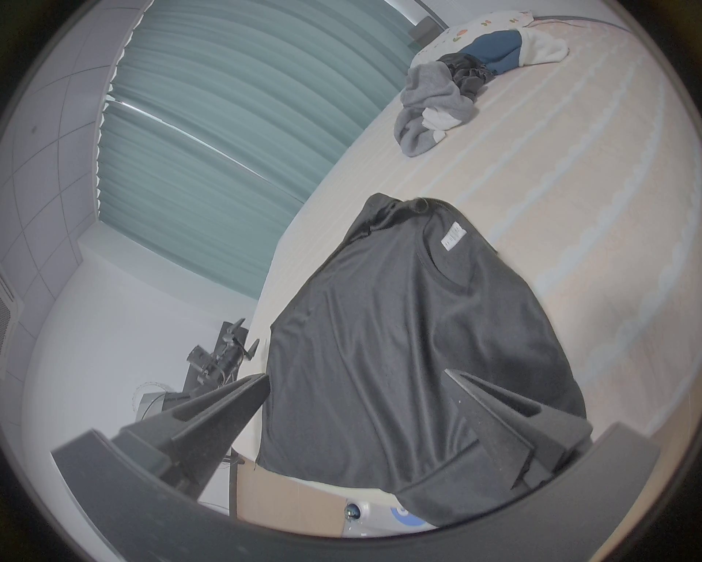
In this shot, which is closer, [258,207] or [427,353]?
[427,353]

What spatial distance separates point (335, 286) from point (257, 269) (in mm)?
2140

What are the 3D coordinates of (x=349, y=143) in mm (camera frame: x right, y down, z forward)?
(-11, -1079, 1280)

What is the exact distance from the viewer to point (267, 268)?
2181mm

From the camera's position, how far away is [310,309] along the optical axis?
0.424 meters

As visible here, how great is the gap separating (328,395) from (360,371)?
2.89 inches

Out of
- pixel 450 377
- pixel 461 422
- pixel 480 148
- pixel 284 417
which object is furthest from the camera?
pixel 284 417

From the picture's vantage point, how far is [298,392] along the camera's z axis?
12.62 inches

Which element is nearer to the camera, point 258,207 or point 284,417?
point 284,417

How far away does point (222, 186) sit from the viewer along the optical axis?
141.5cm

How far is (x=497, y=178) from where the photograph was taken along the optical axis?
0.184 metres

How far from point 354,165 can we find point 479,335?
0.811m

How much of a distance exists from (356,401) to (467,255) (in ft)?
0.706

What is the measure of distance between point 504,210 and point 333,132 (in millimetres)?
1519

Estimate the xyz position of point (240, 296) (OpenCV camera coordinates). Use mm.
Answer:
(-1568, 205, 2472)

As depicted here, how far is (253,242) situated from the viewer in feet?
6.220

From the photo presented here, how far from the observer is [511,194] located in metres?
0.163

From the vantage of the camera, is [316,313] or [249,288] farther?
[249,288]

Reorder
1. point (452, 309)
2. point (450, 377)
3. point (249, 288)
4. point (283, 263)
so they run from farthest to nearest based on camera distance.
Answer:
1. point (249, 288)
2. point (283, 263)
3. point (452, 309)
4. point (450, 377)

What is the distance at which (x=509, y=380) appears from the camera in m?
0.106

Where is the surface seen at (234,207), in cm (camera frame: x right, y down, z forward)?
(-111.8, -71.5, 157.9)

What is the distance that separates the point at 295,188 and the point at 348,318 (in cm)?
157.5

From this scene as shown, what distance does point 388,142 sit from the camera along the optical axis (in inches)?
20.94
